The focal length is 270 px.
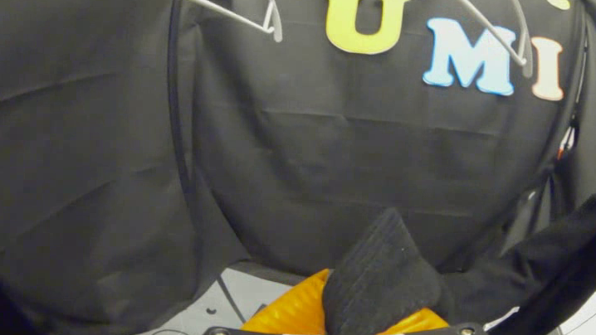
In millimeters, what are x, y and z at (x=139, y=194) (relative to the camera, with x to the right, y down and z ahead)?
(-536, 118, 778)

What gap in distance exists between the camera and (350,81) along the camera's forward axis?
90.1 cm

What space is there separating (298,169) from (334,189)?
0.558 ft

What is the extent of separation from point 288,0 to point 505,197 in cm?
128.1

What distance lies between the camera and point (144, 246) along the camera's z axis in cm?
79.4

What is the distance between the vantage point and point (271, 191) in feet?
3.649

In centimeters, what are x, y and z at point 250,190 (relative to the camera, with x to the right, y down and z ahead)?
(-20.7, 11.4, 112.8)

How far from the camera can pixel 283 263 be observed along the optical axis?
1.256 meters

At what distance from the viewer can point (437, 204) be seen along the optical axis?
95.3 centimetres

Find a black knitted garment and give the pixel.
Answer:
(383, 274)

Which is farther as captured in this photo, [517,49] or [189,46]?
[189,46]

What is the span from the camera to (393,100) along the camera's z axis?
34.96 inches

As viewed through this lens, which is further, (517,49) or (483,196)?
(483,196)

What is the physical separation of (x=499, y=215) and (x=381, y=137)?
64.8 cm

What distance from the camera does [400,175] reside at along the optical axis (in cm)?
97.6

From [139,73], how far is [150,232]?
60.6 cm

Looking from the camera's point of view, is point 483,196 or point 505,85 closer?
point 505,85

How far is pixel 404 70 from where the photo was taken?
839mm
